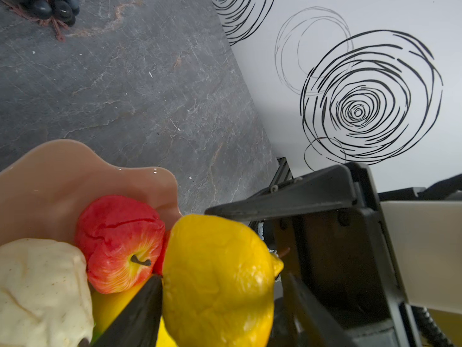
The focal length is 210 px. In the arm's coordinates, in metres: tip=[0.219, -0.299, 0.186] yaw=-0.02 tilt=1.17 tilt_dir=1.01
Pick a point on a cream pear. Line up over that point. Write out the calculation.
Cream pear: at (18, 291)
Going straight down, the gripper lands at: (223, 286)
Gap right in the image ≈ -0.049 m
Gap up in the image ≈ -0.003 m
Image right, in the arm's axes = (cos(yaw), sin(yaw)) = (cos(-0.02), sin(-0.02)) = (1.000, -0.020)
Image up, in the arm's axes = (-sin(yaw), cos(yaw)) = (0.020, 1.000)
Move = gap right × image right + gap up × image up = -0.049 × (1.000, -0.020) + (-0.003) × (0.020, 1.000) = (-0.049, -0.002) m
Goal = tip + move = (0.219, -0.299) + (-0.049, -0.002) = (0.170, -0.301) m
Distance to move = √((-0.049)² + (-0.002)²) = 0.049 m
Lined up before the move (within 0.02 m)? 0.049 ≥ 0.02, so no
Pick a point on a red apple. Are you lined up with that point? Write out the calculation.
Red apple: at (119, 242)
Going straight down, the gripper lands at: (223, 286)
Gap right in the image ≈ -0.002 m
Gap up in the image ≈ 0.024 m
Image right, in the arm's axes = (cos(yaw), sin(yaw)) = (cos(-0.02), sin(-0.02)) = (1.000, -0.020)
Image up, in the arm's axes = (-sin(yaw), cos(yaw)) = (0.020, 1.000)
Move = gap right × image right + gap up × image up = -0.002 × (1.000, -0.020) + 0.024 × (0.020, 1.000) = (-0.002, 0.024) m
Goal = tip + move = (0.219, -0.299) + (-0.002, 0.024) = (0.217, -0.275) m
Distance to move = √((-0.002)² + 0.024²) = 0.024 m
Lined up (within 0.02 m)? 0.024 ≥ 0.02, so no
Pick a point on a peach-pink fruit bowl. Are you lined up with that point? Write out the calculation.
Peach-pink fruit bowl: at (54, 166)
Going straight down, the gripper lands at: (223, 286)
Gap right in the image ≈ -0.049 m
Gap up in the image ≈ 0.073 m
Image right, in the arm's axes = (cos(yaw), sin(yaw)) = (cos(-0.02), sin(-0.02)) = (1.000, -0.020)
Image up, in the arm's axes = (-sin(yaw), cos(yaw)) = (0.020, 1.000)
Move = gap right × image right + gap up × image up = -0.049 × (1.000, -0.020) + 0.073 × (0.020, 1.000) = (-0.048, 0.074) m
Goal = tip + move = (0.219, -0.299) + (-0.048, 0.074) = (0.171, -0.225) m
Distance to move = √((-0.048)² + 0.074²) = 0.088 m
Lined up (within 0.02 m)? 0.088 ≥ 0.02, so no
